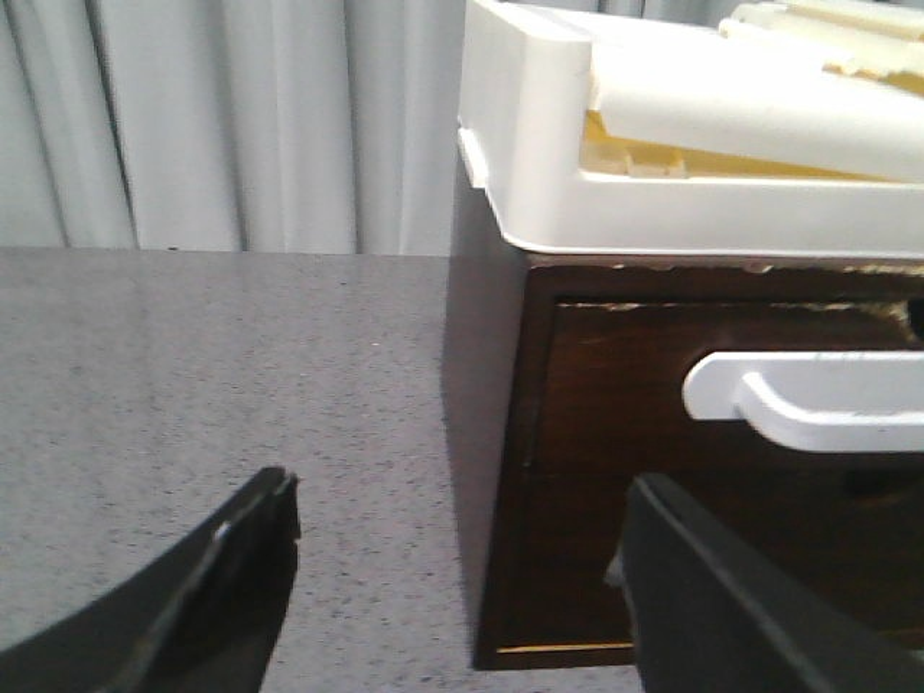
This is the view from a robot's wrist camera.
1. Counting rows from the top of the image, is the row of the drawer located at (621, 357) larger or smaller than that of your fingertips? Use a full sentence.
The row number is smaller for the drawer located at (621, 357).
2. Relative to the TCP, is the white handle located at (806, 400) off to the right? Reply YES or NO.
YES
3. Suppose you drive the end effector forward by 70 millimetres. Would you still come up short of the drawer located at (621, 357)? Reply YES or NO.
YES
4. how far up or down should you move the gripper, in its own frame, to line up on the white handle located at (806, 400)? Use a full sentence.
For the arm to point straight at the white handle located at (806, 400), its up/down shift in the gripper's own frame is 56 millimetres down.
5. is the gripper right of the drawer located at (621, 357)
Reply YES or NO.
NO
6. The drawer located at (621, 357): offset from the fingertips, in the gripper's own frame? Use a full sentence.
In the end effector's own frame, reaching the drawer located at (621, 357) takes a move of 63 millimetres right, 37 millimetres down and 150 millimetres forward.
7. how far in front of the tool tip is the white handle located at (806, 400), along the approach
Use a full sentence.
The forward distance from the fingertips along the gripper's pointing direction to the white handle located at (806, 400) is 151 millimetres.
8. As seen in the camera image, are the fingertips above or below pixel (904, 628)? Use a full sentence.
The fingertips appear above pixel (904, 628) in the camera image.
